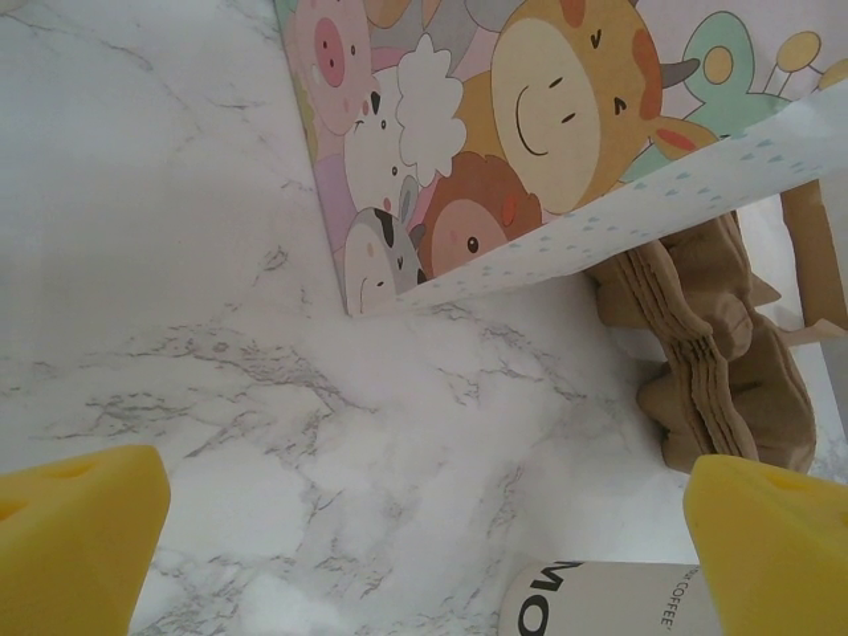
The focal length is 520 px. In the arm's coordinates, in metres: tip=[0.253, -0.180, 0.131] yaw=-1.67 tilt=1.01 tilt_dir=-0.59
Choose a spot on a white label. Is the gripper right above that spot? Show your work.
White label: at (596, 603)
Where the gripper would land: (227, 482)
Offset right in the picture ~ 0.135 m
Offset up in the picture ~ -0.045 m
Picture right, in the arm's axes = (cos(yaw), sin(yaw)) = (cos(-1.67), sin(-1.67)) = (-0.099, -0.995)
Picture up, in the arm's axes = (-sin(yaw), cos(yaw)) = (0.995, -0.099)
Move = offset right * picture right + offset up * picture up = 0.135 * (-0.099, -0.995) + (-0.045) * (0.995, -0.099) = (-0.058, -0.130) m
New position = tip + move = (0.253, -0.180) + (-0.058, -0.130) = (0.195, -0.310) m
Distance to move = sqrt((-0.058)**2 + (-0.130)**2) = 0.142 m
Lined up (within 0.02 m)? 0.142 >= 0.02, so no
